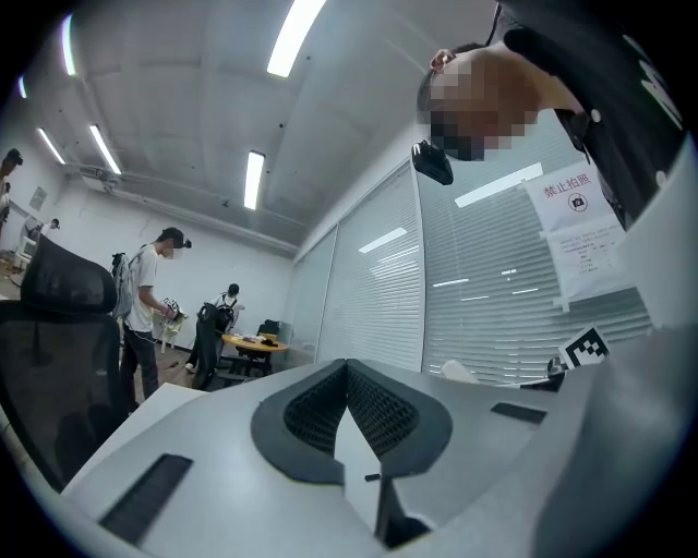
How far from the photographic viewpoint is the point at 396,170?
1138mm

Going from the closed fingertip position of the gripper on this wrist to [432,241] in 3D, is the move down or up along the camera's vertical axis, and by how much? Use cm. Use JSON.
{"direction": "up", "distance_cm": 23.5}

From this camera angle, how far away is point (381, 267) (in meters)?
1.049

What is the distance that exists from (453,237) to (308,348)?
1.770m

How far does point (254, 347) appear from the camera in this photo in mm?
1997

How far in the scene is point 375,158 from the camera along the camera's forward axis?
5.011 ft

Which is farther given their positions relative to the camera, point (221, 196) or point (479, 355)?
point (221, 196)

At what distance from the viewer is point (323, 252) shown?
218.0 cm

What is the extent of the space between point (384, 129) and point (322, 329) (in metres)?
2.431

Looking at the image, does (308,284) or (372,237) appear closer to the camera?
(372,237)

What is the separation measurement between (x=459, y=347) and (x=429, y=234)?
54.4 cm

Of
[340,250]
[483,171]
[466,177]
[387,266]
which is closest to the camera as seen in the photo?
[483,171]

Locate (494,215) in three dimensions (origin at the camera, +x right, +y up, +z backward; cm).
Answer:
(58.6, 25.0, -50.0)

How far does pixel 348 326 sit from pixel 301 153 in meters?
2.670

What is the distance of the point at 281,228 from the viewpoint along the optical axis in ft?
12.820

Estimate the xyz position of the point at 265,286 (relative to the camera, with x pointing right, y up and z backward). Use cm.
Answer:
(-196.5, -19.8, -372.7)

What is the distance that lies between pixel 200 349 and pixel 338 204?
7.331ft

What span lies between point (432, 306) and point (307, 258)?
2539mm

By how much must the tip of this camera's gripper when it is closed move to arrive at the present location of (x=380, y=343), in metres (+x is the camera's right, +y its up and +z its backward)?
(0.177, -0.317, -0.765)

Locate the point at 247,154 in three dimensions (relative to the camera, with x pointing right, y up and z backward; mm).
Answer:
(-1751, 2173, -2209)

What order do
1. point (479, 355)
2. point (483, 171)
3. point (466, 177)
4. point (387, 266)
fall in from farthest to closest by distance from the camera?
point (387, 266), point (466, 177), point (483, 171), point (479, 355)

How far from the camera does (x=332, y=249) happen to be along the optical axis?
1.911 metres

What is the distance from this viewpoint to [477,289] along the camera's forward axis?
525mm

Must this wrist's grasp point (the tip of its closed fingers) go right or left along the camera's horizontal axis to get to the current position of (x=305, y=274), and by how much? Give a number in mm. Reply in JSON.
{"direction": "left", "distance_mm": 690}

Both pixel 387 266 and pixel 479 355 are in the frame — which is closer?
pixel 479 355

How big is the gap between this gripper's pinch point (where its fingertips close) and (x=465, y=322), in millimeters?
622

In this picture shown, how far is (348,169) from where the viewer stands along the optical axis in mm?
2268
